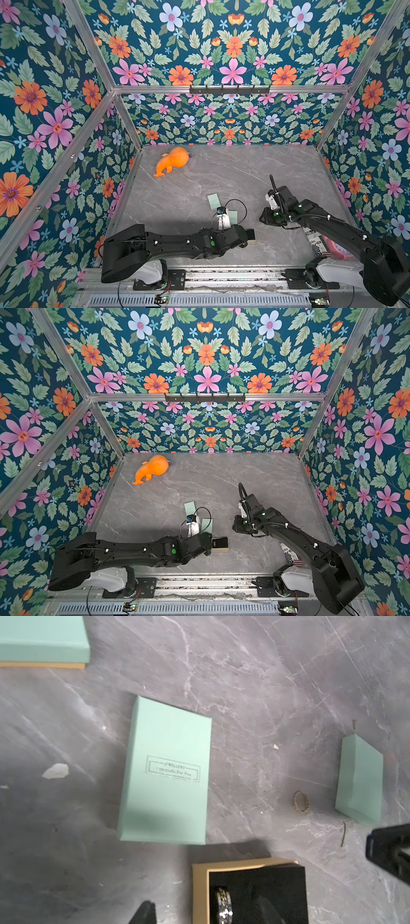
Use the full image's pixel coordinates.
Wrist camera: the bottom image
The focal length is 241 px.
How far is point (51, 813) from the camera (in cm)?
13.8
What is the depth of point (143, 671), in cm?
17.8
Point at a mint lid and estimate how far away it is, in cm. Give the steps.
Location: (359, 782)
Endpoints: (356, 821), (365, 740)
Size in pixels = √((365 − 356)² + (821 − 740)²) = 81 px
Physical size ≈ 8.3 cm
Depth = focal length × physical size / size in pixels = 241 × 8.3 / 81 = 24.7 cm
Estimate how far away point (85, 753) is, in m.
0.151
